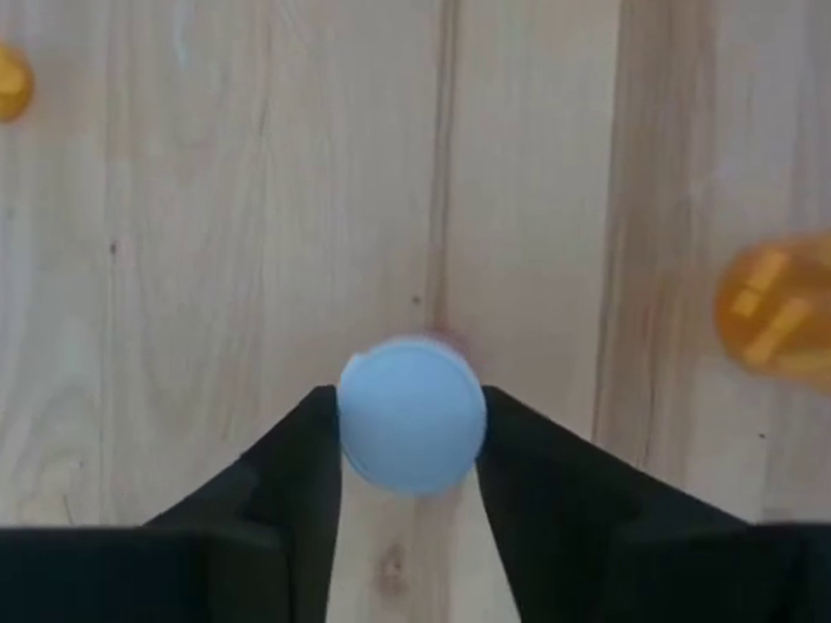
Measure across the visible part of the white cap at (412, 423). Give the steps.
Actual size ≈ 2.9 cm
Edge pixels: (412, 338), (412, 494)
Apparent size = 494 − 338 = 156 px
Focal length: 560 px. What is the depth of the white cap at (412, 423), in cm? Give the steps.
Distance from the camera = focal length × actual size / apparent size = 560 × 2.9 / 156 = 10.4 cm
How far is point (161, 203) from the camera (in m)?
0.160
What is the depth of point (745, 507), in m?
0.154
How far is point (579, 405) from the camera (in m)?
0.156
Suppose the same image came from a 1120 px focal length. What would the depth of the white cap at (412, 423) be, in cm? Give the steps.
Distance from the camera = focal length × actual size / apparent size = 1120 × 2.9 / 156 = 20.8 cm
